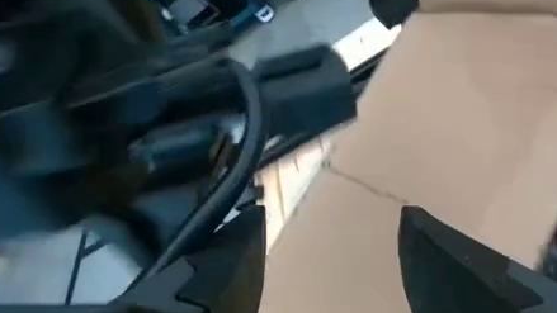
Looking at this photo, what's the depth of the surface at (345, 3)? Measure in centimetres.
Approx. 209.5 cm
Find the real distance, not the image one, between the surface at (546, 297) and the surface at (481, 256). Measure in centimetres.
Approx. 1.5 cm
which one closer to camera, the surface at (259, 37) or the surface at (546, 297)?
The surface at (546, 297)
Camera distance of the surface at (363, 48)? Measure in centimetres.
Approx. 69.3 cm
